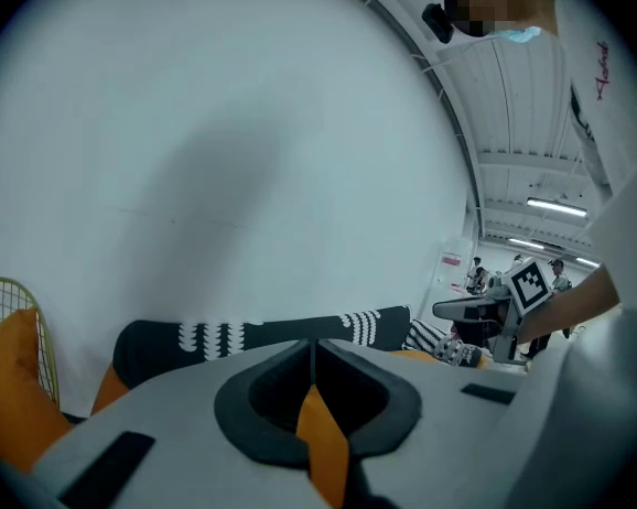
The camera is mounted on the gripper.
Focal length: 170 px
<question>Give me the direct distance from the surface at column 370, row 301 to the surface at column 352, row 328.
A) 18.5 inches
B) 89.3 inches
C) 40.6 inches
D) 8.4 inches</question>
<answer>D)</answer>
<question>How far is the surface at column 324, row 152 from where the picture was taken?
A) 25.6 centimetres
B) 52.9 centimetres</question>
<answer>B)</answer>
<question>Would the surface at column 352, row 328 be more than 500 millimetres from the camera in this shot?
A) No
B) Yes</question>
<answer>B)</answer>
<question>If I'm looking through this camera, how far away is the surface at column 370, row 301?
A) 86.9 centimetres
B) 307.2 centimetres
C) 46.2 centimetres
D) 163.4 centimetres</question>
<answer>A)</answer>
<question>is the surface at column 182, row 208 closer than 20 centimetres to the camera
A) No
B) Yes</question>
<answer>A)</answer>
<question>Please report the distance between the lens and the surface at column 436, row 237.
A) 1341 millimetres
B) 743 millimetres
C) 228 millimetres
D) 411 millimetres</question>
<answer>A)</answer>
